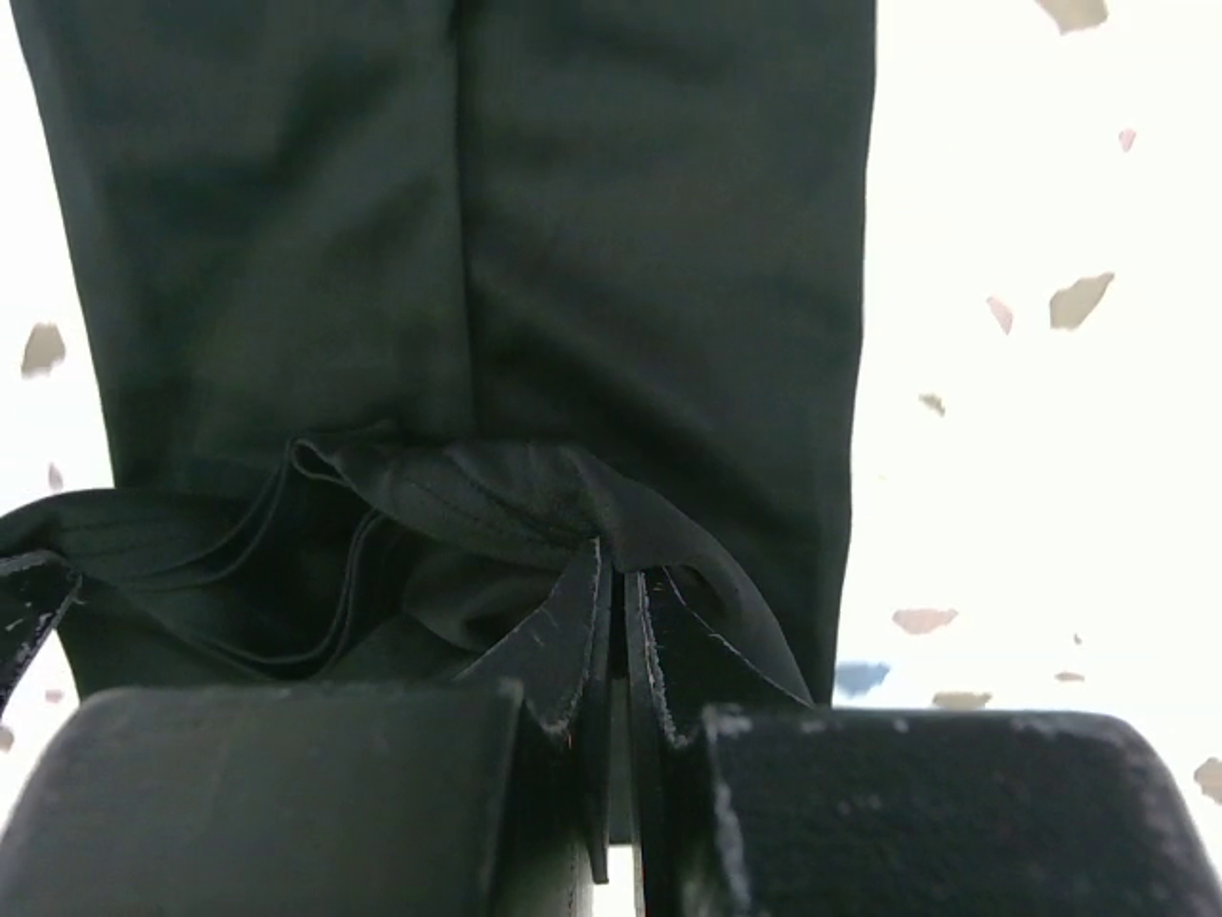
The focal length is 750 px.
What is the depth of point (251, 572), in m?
0.188
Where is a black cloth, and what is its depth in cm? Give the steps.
Pixel: (531, 243)
Edges: (90, 343), (857, 349)
Size in pixels = sqrt((857 - 90)**2 + (349 - 343)**2) = 767 px
Physical size ~ 21.1 cm
Distance from the camera = focal length * physical size / size in pixels = 750 * 21.1 / 767 = 20.6 cm
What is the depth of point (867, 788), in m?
0.031
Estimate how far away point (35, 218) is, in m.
0.204
